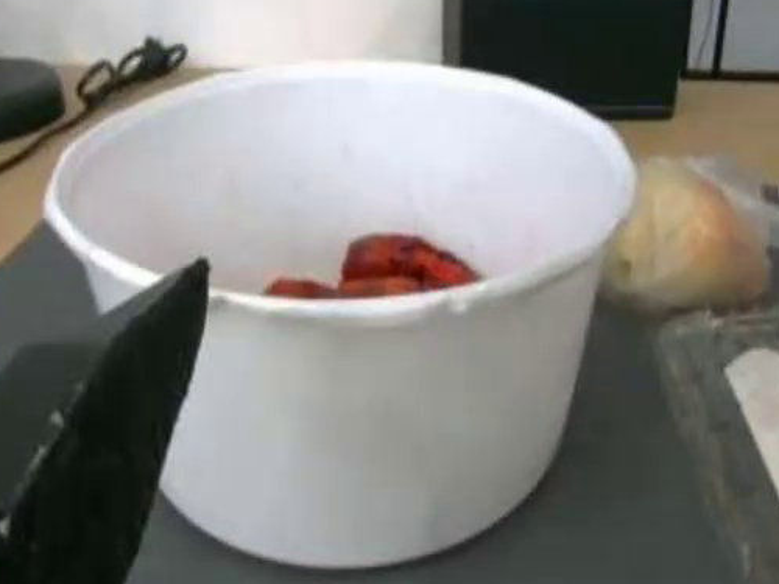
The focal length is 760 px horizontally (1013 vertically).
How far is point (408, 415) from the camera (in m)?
0.241
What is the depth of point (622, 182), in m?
0.294
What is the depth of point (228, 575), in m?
0.275
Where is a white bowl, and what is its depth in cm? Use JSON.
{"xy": [352, 432], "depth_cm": 24.0}
